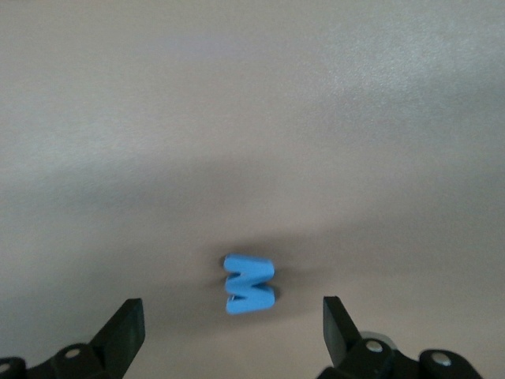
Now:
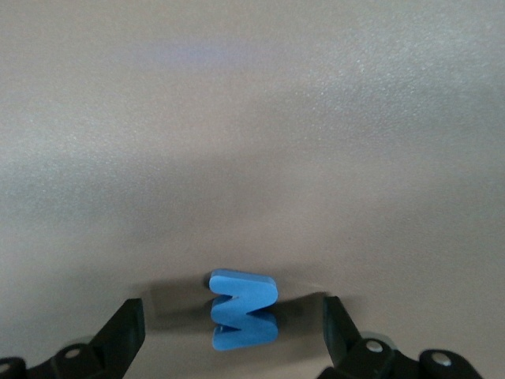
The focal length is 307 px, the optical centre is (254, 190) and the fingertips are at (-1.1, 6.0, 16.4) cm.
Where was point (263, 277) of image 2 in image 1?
[263, 260]
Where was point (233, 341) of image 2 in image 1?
[243, 307]
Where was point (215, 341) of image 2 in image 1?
[228, 307]
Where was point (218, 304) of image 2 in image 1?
[230, 279]
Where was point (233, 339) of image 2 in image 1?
[243, 306]
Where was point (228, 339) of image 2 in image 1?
[238, 306]
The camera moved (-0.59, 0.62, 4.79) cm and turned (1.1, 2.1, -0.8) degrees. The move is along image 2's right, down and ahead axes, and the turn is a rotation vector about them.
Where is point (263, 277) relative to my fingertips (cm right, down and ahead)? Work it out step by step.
Match in image 1: (263, 260)
Lens distortion: small
Corrected for the turn = (263, 260) rotated by (-1.1, -2.1, 0.8) degrees = (251, 266)
Shift in x = 251 - 263 = -12 px
Pixels from centre = 251 - 254 = -3 px
Depth = (focal length · move right - pixels from centre · move ahead) / shift = (307 · (-0.59) - (-3) · 4.79) / (-12) = (-181.13 - (-14.37)) / (-12) = -166.76 / (-12) = 13.9 cm
Right of the camera = (x - centre x) · depth / focal length = (263 - 254) · 13.9 / 307 = 0.4 cm
Down from the camera = (y - centre y) · depth / focal length = (277 - 190) · 13.9 / 307 = 3.9 cm
From the fingertips = (right, down, depth) - fingertips = (0.4, 3.9, 13.9) - (-1.1, 6.0, 16.4) = (1.5, -2.1, -2.5) cm
Between the fingers? no
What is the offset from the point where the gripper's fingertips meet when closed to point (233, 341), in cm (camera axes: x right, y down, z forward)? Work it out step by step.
Match in image 1: (243, 307)
Lens distortion: small
Corrected for the turn = (243, 307) rotated by (-1.1, -2.1, 0.8) degrees = (230, 314)
Shift in y = 314 - 341 = -27 px
Pixels from centre = 314 - 190 = 124 px
Depth = (focal length · move down - pixels from centre · move ahead) / shift = (307 · 0.62 - 124 · 4.79) / (-27) = (190.34 - 593.96) / (-27) = -403.62 / (-27) = 14.9 cm
Right of the camera = (x - centre x) · depth / focal length = (233 - 254) · 14.9 / 307 = -1.0 cm
Down from the camera = (y - centre y) · depth / focal length = (341 - 190) · 14.9 / 307 = 7.3 cm
From the fingertips = (right, down, depth) - fingertips = (-1.0, 7.3, 14.9) - (-1.1, 6.0, 16.4) = (0.1, 1.3, -1.5) cm
Between the fingers? maybe
